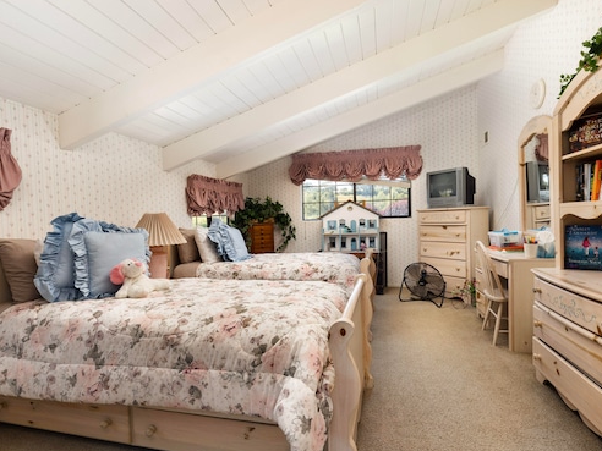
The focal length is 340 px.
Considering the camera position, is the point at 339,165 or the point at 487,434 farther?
the point at 339,165

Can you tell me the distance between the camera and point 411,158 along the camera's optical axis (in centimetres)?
534

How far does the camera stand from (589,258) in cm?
208

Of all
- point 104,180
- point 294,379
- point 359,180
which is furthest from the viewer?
point 359,180

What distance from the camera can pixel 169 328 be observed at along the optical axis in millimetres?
1482

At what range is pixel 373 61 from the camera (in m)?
3.38

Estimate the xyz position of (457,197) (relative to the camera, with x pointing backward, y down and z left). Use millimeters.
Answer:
(-4508, -374, -2090)

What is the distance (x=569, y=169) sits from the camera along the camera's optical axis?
217 cm

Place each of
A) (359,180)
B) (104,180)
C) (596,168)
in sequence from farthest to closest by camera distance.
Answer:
(359,180) → (104,180) → (596,168)

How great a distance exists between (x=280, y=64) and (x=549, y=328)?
9.21 feet

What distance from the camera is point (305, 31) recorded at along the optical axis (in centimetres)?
231

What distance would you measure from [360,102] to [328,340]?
3.89 metres

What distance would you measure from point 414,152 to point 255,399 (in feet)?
16.0

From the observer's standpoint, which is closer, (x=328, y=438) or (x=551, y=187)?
(x=328, y=438)

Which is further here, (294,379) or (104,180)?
(104,180)

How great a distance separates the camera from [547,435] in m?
1.67

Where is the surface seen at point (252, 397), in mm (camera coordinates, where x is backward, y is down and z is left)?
(-1269, 654, 182)

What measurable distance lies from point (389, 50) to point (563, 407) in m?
3.18

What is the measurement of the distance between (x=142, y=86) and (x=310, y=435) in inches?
98.1

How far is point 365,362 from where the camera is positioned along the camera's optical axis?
6.80 ft

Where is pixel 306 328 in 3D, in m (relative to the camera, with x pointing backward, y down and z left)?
(-1.38, 0.42, -0.02)

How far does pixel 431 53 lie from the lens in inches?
130

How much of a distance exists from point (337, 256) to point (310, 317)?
7.37ft
